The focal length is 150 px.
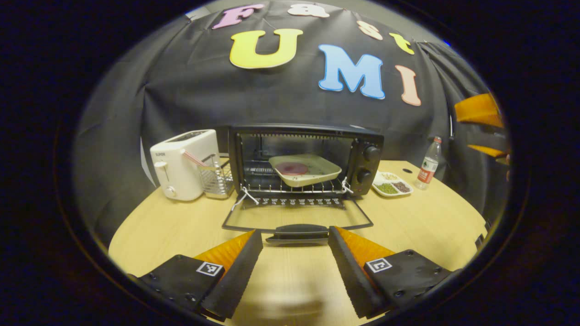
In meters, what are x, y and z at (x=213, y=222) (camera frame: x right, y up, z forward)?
(-0.166, -0.147, 0.263)

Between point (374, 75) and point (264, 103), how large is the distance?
57.1cm

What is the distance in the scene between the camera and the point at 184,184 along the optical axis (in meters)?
0.295

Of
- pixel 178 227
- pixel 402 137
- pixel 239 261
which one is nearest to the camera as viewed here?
pixel 239 261

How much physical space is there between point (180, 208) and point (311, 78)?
2.256 ft

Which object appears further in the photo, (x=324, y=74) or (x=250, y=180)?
(x=324, y=74)

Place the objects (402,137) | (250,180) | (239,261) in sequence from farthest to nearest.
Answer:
(402,137)
(250,180)
(239,261)

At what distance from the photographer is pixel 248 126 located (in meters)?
0.275

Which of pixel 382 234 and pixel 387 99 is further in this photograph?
pixel 387 99

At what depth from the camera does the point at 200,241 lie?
0.205m

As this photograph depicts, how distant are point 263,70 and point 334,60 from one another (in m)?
0.328

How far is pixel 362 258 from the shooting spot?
0.235 ft

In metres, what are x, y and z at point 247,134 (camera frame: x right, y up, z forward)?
(-0.087, 0.067, 0.285)

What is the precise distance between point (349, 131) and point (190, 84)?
0.668 m

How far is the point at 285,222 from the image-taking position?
28.3 centimetres

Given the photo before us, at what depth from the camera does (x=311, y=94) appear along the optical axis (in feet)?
1.757

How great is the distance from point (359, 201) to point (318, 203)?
120mm

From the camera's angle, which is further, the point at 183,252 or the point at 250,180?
the point at 250,180

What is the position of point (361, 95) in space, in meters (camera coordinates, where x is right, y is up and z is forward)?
(0.329, 0.354, 0.549)

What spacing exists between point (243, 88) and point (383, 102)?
65.0 centimetres

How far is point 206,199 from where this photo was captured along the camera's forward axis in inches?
13.40

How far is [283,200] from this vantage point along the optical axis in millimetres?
348

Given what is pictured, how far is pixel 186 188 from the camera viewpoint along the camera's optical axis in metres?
0.300
